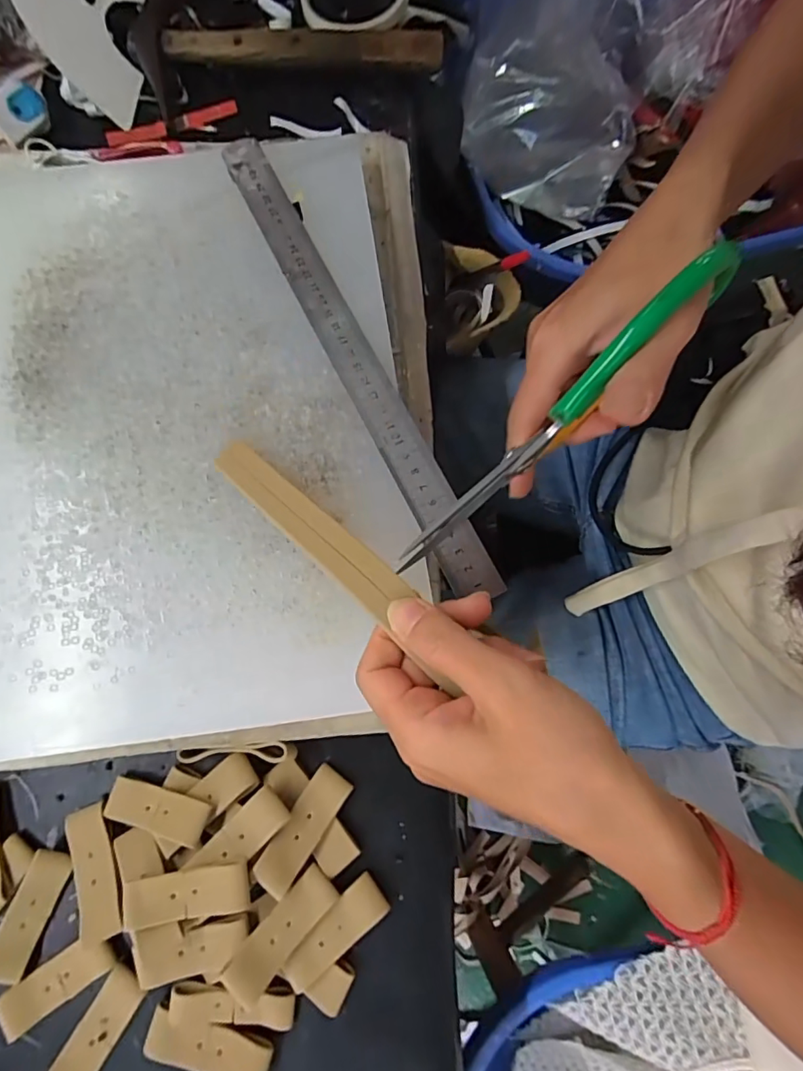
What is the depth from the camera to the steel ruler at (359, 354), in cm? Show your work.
Edges: (235, 143), (480, 590)
Physical size across the view ≈ 29.6 cm
Size in pixels = √((480 − 235)² + (590 − 143)²) = 510 px
Focal length ≈ 520 px
Distance from the camera = focal length × physical size ÷ size in pixels = 520 × 29.6 ÷ 510 = 30.2 cm
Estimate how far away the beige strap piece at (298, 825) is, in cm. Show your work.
Edges: (338, 773), (263, 888)
Physical size across the view ≈ 7.1 cm
Size in pixels = √((338 − 263)² + (888 − 773)²) = 137 px
Distance from the camera = focal length × physical size ÷ size in pixels = 520 × 7.1 ÷ 137 = 26.9 cm
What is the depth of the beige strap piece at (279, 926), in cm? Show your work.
Edges: (325, 876), (233, 996)
Physical size across the view ≈ 7.5 cm
Size in pixels = √((325 − 233)² + (996 − 876)²) = 151 px
Distance from the camera = focal length × physical size ÷ size in pixels = 520 × 7.5 ÷ 151 = 25.8 cm
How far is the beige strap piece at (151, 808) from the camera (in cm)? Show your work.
Edges: (108, 797), (204, 830)
Physical size across the view ≈ 5.3 cm
Size in pixels = √((204 − 108)² + (830 − 797)²) = 102 px
Distance from the camera = focal length × physical size ÷ size in pixels = 520 × 5.3 ÷ 102 = 27.0 cm
